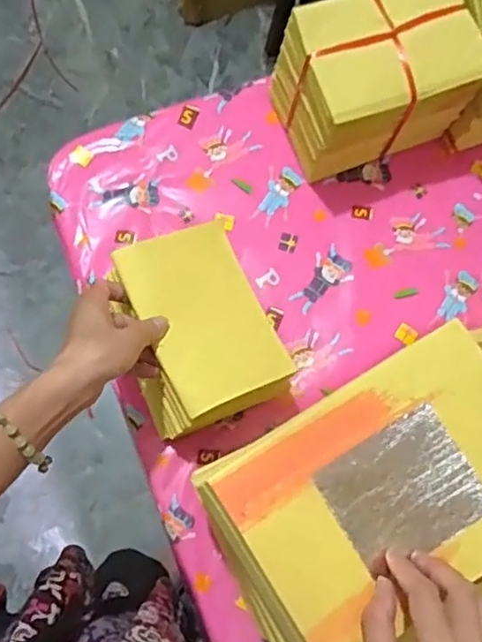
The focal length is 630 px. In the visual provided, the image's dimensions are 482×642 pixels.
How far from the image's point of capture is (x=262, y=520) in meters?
0.428

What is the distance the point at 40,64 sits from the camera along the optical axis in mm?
1532

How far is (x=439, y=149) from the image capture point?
0.740 m

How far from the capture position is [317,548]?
16.95 inches

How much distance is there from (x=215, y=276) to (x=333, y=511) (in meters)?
0.228

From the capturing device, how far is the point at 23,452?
41.3cm

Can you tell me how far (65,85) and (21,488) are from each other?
3.133 ft

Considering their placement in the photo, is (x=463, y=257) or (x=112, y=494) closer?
(x=463, y=257)

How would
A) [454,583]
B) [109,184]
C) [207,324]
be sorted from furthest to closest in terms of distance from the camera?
[109,184] > [207,324] > [454,583]

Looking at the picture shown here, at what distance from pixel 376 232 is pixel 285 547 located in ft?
1.286

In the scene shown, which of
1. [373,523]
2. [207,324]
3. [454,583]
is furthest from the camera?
[207,324]

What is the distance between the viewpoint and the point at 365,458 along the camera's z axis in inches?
18.26

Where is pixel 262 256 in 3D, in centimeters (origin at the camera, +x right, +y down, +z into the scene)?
(2.3, -6.8, 68.8)

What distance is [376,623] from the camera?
409 mm

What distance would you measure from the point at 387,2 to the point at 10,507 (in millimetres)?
1129

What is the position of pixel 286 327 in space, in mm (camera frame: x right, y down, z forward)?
(47, 7, 667)

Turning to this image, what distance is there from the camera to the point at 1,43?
4.981 feet

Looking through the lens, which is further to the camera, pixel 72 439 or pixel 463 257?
pixel 72 439

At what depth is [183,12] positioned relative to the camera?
62.91 inches

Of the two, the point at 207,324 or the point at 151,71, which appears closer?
the point at 207,324

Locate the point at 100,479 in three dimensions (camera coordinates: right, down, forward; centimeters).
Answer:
(-30.2, 34.1, 132.5)

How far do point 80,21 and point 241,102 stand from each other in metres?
1.060

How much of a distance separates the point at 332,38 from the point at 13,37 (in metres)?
1.179
